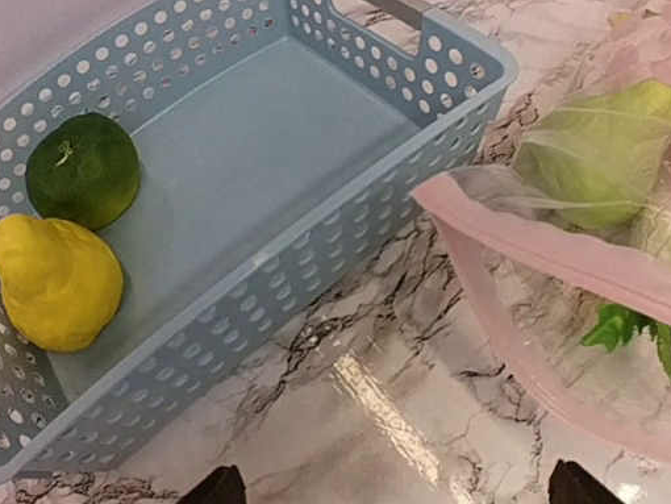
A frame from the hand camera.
<question>Does a rightward nudge carry the yellow lemon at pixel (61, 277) toward the centre or away from the centre of the image?</question>
<answer>toward the centre</answer>
<question>If someone said the camera shows the yellow lemon on the gripper's right, would you agree or disagree?</question>
<answer>disagree</answer>
